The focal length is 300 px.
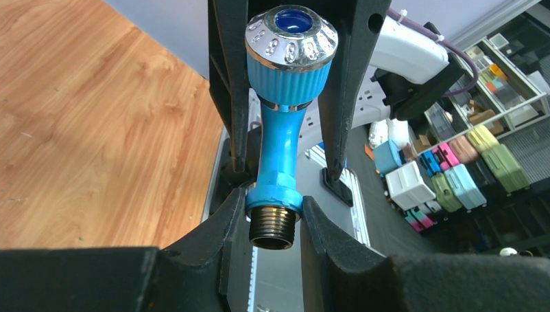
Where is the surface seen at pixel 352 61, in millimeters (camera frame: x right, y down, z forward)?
(39, -47, 149)

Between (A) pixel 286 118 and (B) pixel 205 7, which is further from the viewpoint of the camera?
(B) pixel 205 7

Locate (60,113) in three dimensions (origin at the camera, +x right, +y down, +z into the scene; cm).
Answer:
(-30.8, -6.2, 42.2)

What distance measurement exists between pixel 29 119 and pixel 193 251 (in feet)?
1.454

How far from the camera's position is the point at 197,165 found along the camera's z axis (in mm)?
563

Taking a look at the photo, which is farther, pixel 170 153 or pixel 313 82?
pixel 170 153

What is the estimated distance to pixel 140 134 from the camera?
0.505 metres

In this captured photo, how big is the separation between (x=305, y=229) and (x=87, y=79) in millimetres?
515

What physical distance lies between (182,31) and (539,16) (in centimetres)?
519.6

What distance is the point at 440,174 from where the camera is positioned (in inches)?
146.07

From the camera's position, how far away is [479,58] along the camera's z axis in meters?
4.161

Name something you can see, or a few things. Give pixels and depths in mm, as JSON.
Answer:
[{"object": "faucet", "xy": [282, 143], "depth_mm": 135}]

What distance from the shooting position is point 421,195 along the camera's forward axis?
3.548 meters

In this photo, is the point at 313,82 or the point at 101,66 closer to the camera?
the point at 313,82

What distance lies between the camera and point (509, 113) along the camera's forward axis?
357.3cm

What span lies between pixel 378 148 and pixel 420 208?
0.935 metres

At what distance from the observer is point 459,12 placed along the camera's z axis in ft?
2.170

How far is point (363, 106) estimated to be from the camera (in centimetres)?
48.5
